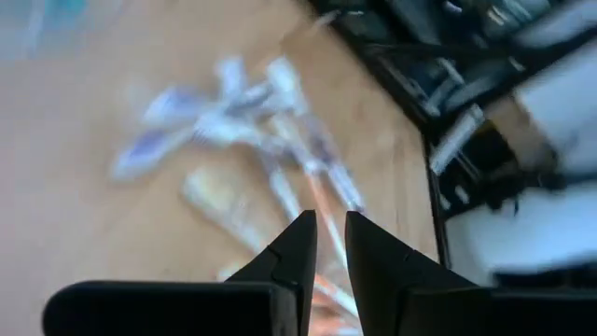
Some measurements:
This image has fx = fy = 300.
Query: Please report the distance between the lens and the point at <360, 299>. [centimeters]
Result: I'd estimate 8.6 cm.
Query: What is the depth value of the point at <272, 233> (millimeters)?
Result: About 219 mm from the camera.
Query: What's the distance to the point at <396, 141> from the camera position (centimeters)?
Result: About 49.9 cm.
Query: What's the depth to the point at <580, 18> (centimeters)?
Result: I'd say 45.6 cm.
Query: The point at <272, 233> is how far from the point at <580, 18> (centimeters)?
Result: roughly 57.7 cm
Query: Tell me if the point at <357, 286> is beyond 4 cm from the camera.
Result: Yep
